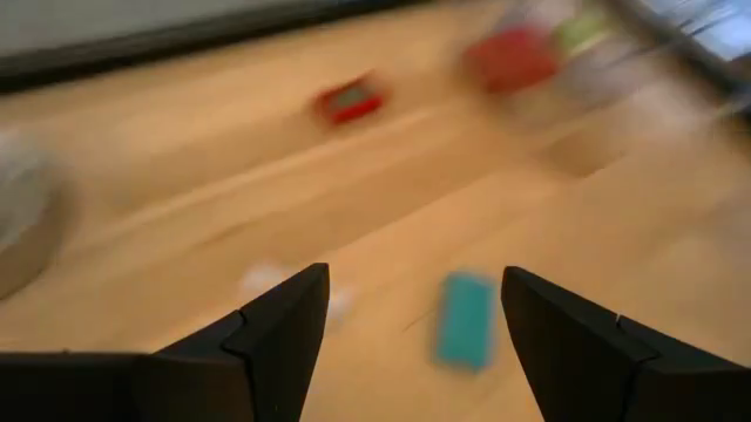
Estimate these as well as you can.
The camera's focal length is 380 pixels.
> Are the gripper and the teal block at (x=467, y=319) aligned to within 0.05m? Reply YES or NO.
NO.
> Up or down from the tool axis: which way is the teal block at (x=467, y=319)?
Down.
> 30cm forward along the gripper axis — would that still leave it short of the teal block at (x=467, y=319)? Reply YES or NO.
NO.
